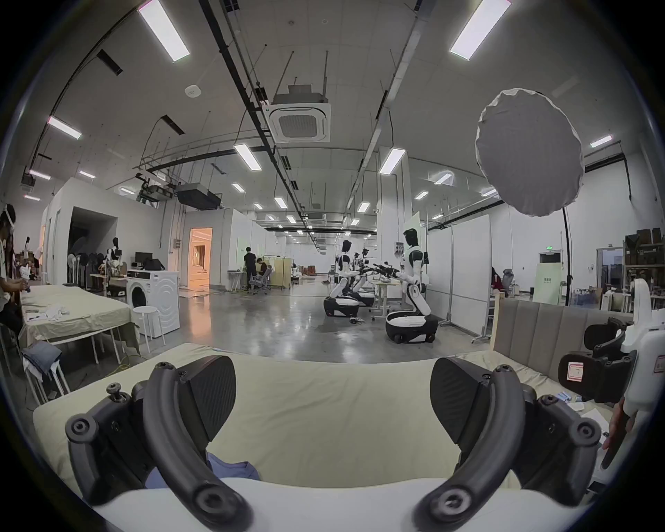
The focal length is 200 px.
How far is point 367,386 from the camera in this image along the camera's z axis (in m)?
0.739

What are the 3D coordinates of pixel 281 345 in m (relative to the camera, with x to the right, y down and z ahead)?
(-0.645, 0.991, 2.313)

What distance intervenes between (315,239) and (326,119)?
6.007 metres

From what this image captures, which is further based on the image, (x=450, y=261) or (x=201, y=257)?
(x=201, y=257)

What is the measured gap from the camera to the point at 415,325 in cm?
235.2

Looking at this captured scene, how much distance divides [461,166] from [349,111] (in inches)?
203.27

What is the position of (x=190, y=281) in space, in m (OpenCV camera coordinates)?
(-5.807, 0.584, 6.692)

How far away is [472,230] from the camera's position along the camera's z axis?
2.547 meters

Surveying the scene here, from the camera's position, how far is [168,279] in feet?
6.705

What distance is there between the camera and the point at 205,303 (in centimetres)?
429.2

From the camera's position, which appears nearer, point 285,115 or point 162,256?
point 285,115

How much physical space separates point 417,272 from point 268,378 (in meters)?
2.202

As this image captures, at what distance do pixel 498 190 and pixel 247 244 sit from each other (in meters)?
8.463

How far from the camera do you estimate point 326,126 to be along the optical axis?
2705mm

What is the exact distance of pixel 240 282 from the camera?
714.5cm

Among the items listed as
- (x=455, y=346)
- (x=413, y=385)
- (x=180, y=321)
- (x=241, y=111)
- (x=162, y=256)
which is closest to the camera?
(x=413, y=385)

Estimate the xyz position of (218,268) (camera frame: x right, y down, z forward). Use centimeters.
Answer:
(-432.4, 6.8, 662.4)

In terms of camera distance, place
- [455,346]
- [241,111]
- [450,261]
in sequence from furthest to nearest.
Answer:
[241,111]
[450,261]
[455,346]

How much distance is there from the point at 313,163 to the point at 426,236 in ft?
16.864

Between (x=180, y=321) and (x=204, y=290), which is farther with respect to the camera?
(x=204, y=290)

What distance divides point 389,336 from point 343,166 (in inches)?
257.73

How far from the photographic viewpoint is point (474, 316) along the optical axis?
8.016ft

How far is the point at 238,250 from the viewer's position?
7.187 metres
